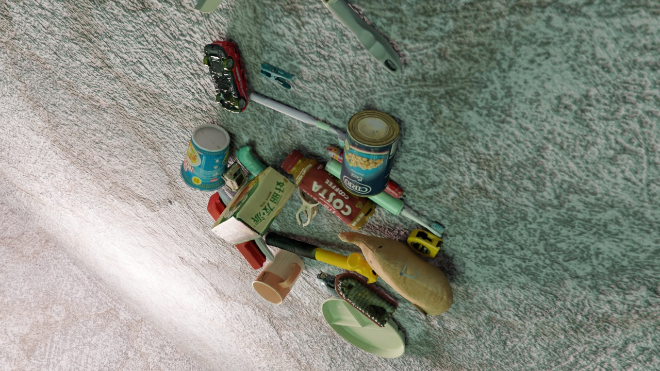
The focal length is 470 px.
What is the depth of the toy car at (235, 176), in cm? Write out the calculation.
Endpoints: (225, 185), (242, 168)
True span ≈ 4.7 cm
Span in the image = sqrt((242 - 225)^2 + (185 - 168)^2) = 24 px
Distance from the camera = focal length * true span / span in the image = 470 * 4.7 / 24 = 92.0 cm
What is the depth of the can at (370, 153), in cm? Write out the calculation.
Endpoints: (376, 110), (363, 196)
True span ≈ 12.8 cm
Span in the image = sqrt((376 - 363)^2 + (196 - 110)^2) = 87 px
Distance from the camera = focal length * true span / span in the image = 470 * 12.8 / 87 = 69.1 cm
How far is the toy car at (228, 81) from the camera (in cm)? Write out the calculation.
Endpoints: (216, 41), (237, 112)
True span ≈ 11.9 cm
Span in the image = sqrt((237 - 216)^2 + (112 - 41)^2) = 74 px
Distance from the camera = focal length * true span / span in the image = 470 * 11.9 / 74 = 75.6 cm
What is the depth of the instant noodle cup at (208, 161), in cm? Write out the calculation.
Endpoints: (205, 123), (205, 191)
True span ≈ 13.1 cm
Span in the image = 191 - 123 = 68 px
Distance from the camera = focal length * true span / span in the image = 470 * 13.1 / 68 = 90.5 cm
